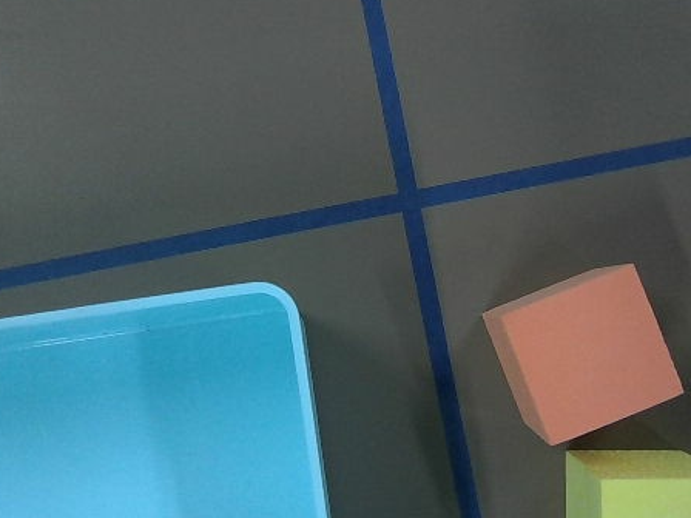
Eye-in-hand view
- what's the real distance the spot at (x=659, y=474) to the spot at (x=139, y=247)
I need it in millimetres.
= 287
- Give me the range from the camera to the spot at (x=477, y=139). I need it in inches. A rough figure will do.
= 16
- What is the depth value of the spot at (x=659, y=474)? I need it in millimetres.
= 304
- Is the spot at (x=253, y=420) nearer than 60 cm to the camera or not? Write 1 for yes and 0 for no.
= 1
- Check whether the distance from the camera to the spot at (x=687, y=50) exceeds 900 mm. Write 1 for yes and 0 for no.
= 0
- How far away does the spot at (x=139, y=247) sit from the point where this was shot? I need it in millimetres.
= 403
